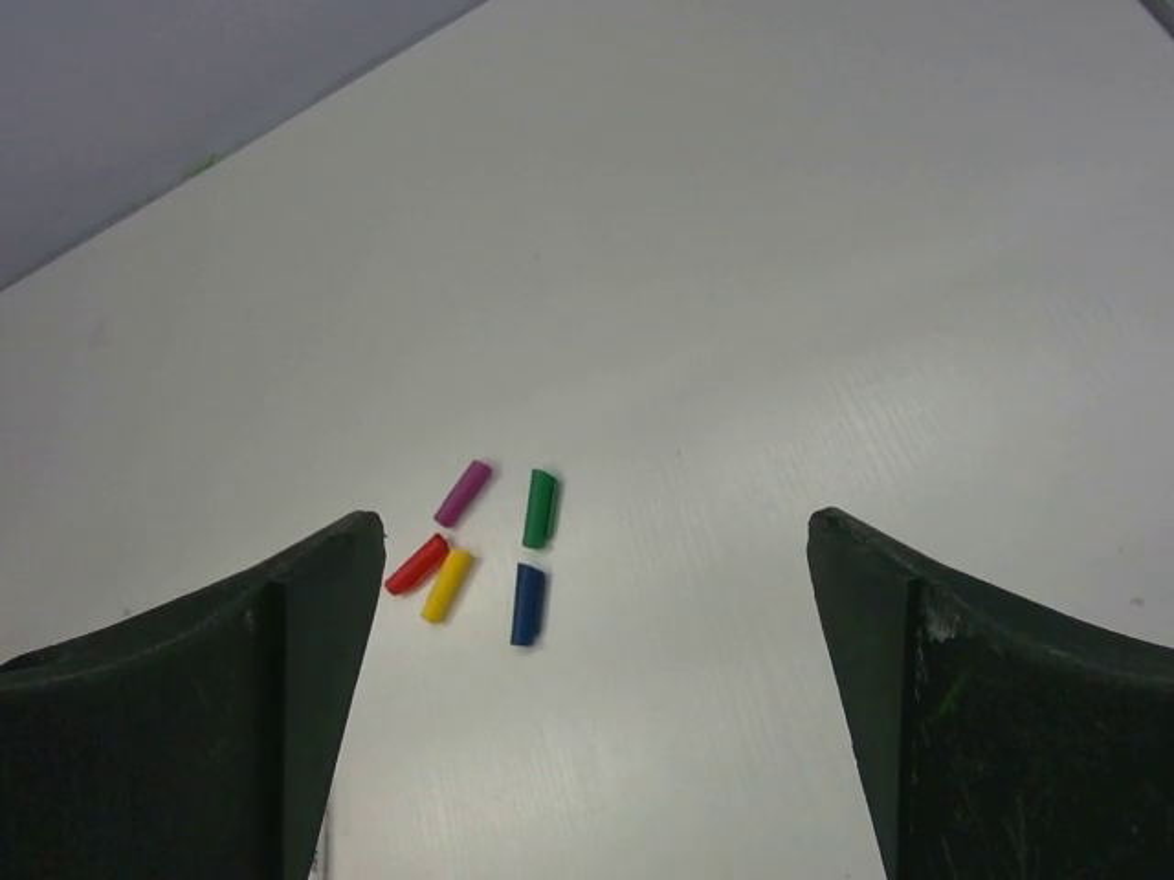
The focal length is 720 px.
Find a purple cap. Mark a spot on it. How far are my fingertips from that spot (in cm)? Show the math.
Where the fingertips would meet: at (593, 526), depth ≈ 15.0 cm
Purple cap: at (479, 472), depth ≈ 40.0 cm
Forward = object depth - fingertip depth = 40.0 - 15.0 = 25.0 cm
Right of the fingertips ≈ -6.5 cm
Down from the fingertips ≈ -0.3 cm
Distance = √(forward² + right² + down²) = √(25.0² + (-6.5)² + (-0.3)²) = 25.8 cm
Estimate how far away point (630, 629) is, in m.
0.349
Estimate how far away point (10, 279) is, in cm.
70.1
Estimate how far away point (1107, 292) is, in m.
0.318
